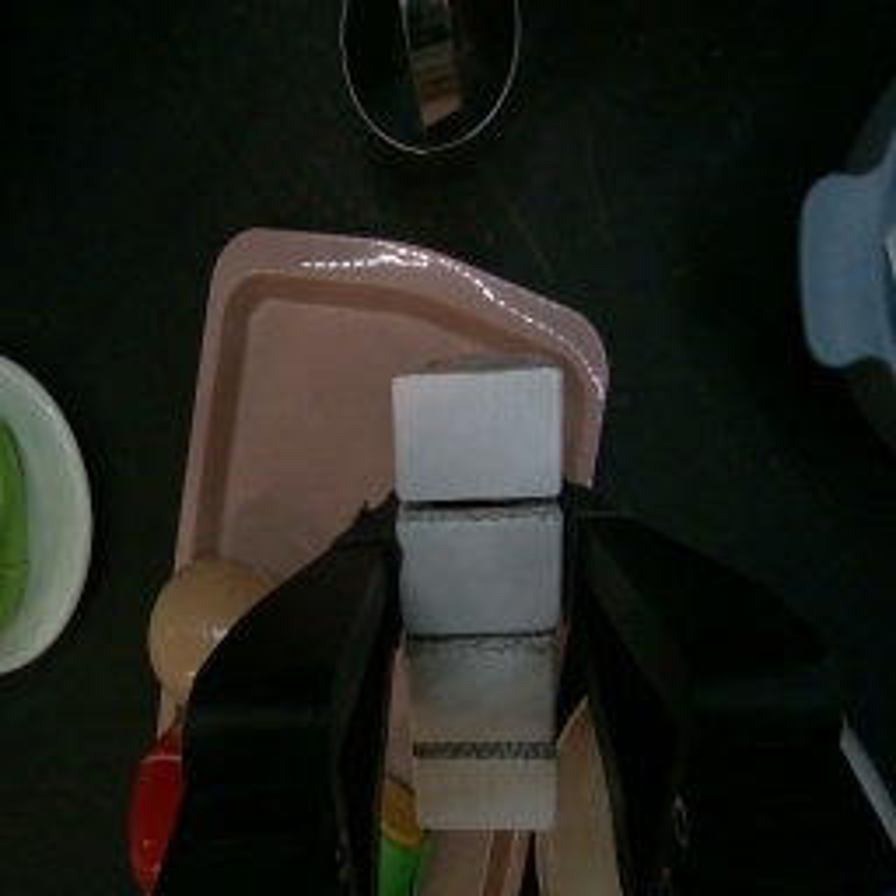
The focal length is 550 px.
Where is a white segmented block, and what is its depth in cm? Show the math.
Pixel: (463, 687)
Endpoints: (411, 687), (554, 687)
Apparent size = 554 - 411 = 143 px
Actual size ~ 3.0 cm
Distance = focal length * actual size / apparent size = 550 * 3.0 / 143 = 11.5 cm
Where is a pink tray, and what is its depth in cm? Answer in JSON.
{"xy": [306, 341], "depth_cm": 20.8}
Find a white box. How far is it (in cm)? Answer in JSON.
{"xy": [484, 428], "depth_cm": 10.8}
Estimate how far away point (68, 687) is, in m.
0.221
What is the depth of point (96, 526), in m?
0.218
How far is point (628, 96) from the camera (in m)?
0.201
